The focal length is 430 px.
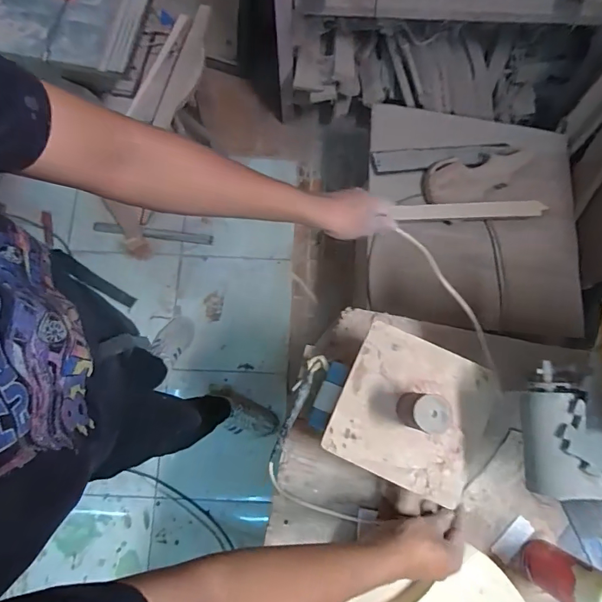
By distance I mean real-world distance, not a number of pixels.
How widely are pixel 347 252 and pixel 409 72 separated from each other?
613 mm

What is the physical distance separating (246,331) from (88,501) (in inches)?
27.45

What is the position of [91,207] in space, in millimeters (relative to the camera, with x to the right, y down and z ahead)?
(-730, -326, 1509)

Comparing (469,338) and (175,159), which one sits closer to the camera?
(175,159)

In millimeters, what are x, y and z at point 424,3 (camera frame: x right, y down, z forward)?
(329, -791, 1150)

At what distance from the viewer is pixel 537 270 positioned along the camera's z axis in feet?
3.998

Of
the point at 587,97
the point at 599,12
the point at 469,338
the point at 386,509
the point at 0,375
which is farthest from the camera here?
the point at 587,97

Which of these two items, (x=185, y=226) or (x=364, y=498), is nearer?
(x=364, y=498)

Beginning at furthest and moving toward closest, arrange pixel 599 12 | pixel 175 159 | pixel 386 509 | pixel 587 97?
pixel 587 97
pixel 599 12
pixel 386 509
pixel 175 159

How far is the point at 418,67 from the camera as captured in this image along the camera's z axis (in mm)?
1434

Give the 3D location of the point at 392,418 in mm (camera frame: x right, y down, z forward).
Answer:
(127, 162, 599)

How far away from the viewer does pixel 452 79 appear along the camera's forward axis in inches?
56.95

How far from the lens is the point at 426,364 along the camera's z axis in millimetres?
620

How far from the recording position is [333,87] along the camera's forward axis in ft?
4.371

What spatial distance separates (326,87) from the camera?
52.31 inches

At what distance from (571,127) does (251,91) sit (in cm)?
108.5

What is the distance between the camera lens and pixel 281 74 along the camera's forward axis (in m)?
1.326

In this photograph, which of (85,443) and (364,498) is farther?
(364,498)

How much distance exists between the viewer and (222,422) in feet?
4.268

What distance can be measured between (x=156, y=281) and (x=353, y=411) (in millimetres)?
1069

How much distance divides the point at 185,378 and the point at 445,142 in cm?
107.0

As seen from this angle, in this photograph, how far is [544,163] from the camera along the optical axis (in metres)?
1.269

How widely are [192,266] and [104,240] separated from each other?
0.321 metres
